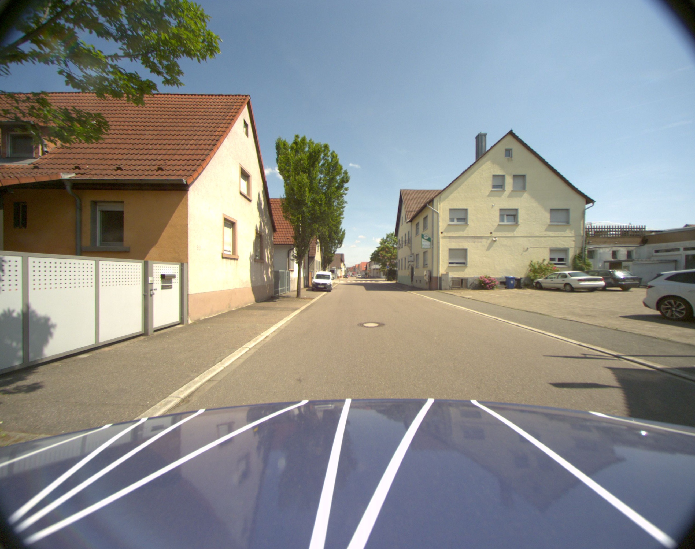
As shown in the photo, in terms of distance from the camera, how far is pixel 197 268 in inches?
297

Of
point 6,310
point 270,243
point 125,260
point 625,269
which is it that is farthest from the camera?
point 625,269

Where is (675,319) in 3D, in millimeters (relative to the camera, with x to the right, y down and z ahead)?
(9818, 1280, 7342)

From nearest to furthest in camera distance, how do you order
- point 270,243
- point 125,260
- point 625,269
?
1. point 125,260
2. point 270,243
3. point 625,269

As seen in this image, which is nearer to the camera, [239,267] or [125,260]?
[125,260]

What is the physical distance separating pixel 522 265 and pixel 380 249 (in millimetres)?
31808

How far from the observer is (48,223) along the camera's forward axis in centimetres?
693

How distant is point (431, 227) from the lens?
2231 cm

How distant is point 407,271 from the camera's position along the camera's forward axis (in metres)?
33.4

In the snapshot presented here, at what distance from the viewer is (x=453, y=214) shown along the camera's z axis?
70.6ft

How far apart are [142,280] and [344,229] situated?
831 inches

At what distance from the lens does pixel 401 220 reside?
1495 inches

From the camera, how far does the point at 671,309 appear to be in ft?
24.5

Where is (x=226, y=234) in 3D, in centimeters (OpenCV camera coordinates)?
(-482, -167, 958)

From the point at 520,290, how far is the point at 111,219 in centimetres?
2416

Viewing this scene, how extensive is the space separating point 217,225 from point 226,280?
2055mm

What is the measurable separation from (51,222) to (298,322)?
7.54 metres

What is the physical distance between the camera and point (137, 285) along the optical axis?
5.52 meters

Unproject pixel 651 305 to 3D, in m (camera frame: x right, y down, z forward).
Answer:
(9.83, 0.91, 7.94)

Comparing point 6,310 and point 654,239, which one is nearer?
point 6,310

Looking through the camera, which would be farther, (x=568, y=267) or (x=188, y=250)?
(x=568, y=267)

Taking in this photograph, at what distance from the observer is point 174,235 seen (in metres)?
6.96

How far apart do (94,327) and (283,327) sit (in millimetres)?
4117
